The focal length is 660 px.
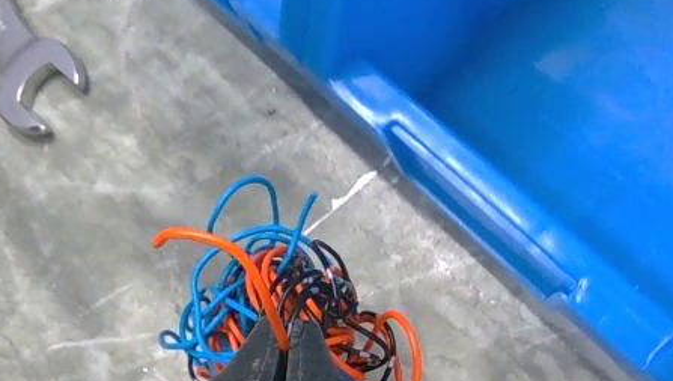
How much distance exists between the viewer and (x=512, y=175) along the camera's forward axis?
24.8cm

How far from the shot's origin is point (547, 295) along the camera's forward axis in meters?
0.203

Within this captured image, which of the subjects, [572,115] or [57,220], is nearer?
[572,115]

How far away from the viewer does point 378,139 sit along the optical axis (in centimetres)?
21.7

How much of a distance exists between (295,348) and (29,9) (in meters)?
0.301

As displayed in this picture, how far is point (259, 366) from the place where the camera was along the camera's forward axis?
107mm

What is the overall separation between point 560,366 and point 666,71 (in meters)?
0.114

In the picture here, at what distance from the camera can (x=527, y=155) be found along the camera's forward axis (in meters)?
0.249

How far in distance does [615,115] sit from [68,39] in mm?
257

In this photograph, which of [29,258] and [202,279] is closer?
[202,279]

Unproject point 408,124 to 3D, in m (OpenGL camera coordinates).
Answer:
(0.022, 0.020, -0.207)

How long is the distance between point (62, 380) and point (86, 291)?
4.0 cm

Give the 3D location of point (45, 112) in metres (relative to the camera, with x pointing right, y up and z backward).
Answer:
(-0.144, 0.038, -0.322)

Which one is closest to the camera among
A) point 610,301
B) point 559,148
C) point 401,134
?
point 610,301

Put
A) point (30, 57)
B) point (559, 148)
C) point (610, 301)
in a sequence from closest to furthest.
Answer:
point (610, 301) → point (559, 148) → point (30, 57)

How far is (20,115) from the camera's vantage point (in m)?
0.317

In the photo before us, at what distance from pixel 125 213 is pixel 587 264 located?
198 millimetres

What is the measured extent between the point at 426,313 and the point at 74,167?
0.180m

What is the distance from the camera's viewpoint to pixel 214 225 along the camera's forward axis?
0.278 metres

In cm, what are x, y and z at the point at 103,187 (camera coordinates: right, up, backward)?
(-10.8, 0.1, -29.9)

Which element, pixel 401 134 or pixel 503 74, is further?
pixel 503 74

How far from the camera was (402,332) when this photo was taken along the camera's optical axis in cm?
24.0

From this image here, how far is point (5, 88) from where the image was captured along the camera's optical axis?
12.73 inches
